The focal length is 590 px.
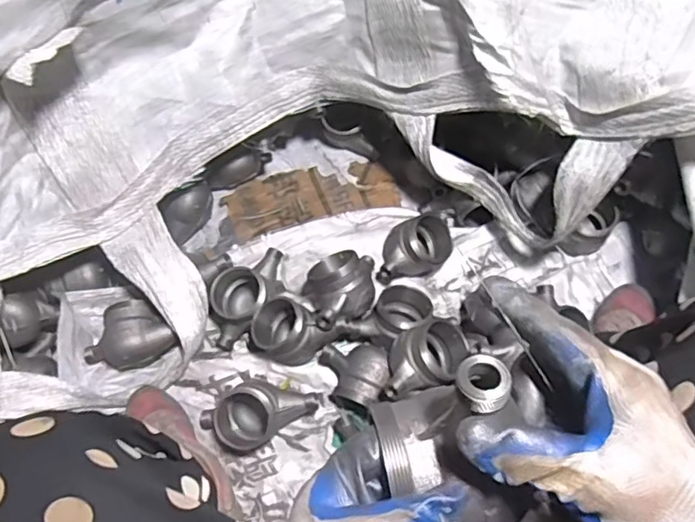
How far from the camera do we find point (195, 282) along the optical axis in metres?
0.841

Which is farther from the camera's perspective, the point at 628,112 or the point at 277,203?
the point at 277,203

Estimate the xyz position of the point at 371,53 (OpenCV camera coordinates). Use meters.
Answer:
(0.035, -0.300, 0.851)

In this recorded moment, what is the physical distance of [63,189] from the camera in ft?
2.596

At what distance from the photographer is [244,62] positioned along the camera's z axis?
85.5 centimetres

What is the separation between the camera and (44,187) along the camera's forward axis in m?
0.780

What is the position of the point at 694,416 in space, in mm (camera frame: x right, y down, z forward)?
(240, 107, 406)

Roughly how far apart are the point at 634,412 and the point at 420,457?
0.105 m

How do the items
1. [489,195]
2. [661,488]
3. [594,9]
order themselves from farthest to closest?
[489,195], [594,9], [661,488]

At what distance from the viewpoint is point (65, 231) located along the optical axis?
79.9 cm

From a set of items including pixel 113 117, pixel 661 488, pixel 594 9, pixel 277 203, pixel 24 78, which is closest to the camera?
pixel 661 488

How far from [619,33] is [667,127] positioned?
0.137 meters

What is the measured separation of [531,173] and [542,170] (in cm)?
1.7

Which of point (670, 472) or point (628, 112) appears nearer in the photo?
point (670, 472)

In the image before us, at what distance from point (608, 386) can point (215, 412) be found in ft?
2.026

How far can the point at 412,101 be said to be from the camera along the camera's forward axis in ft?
2.736

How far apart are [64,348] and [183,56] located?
0.451 meters

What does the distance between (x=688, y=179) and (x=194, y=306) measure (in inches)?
26.32

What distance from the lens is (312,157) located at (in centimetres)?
104.6

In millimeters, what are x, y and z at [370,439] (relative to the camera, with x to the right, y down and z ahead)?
(12, 96, 316)

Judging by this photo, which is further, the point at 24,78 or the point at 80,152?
the point at 80,152

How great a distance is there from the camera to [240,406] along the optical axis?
2.724 feet

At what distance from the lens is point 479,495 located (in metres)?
0.301
